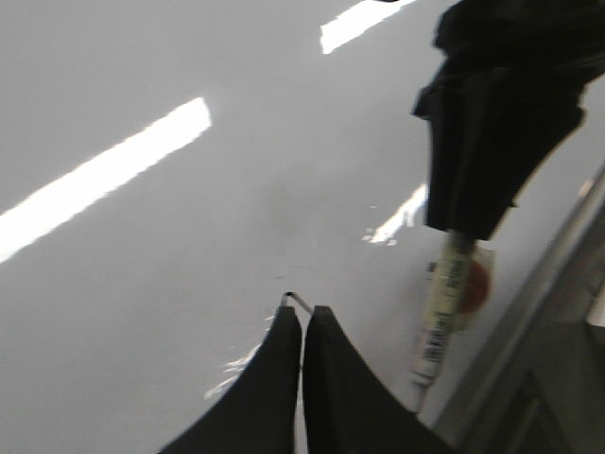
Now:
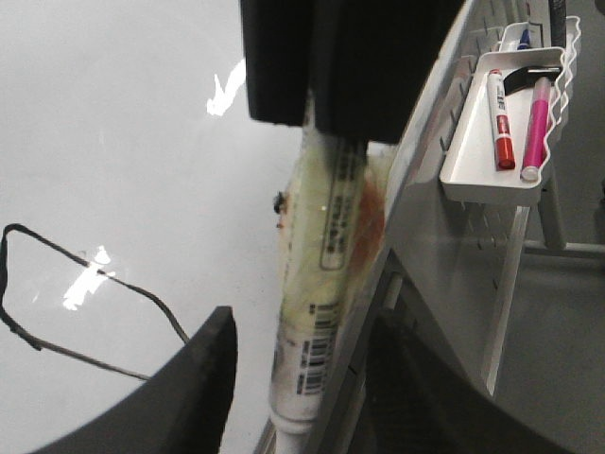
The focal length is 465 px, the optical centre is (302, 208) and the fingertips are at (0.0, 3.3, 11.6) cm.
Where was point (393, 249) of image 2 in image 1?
[532, 371]
